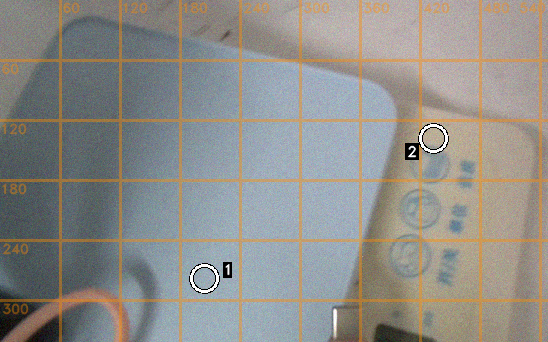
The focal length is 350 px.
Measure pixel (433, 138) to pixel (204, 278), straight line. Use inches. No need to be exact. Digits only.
4
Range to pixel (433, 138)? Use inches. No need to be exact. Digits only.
5
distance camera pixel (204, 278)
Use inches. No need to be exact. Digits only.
4
